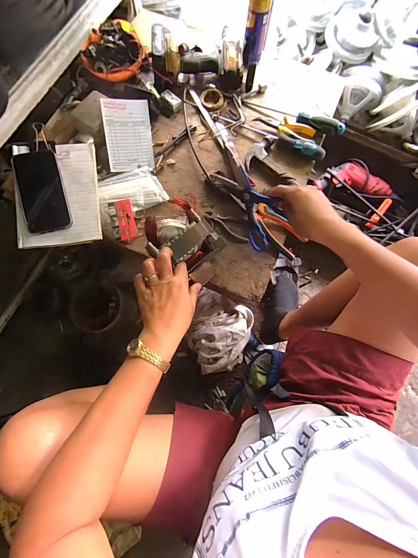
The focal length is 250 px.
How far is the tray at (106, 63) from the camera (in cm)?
60.0
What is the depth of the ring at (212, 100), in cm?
62.4
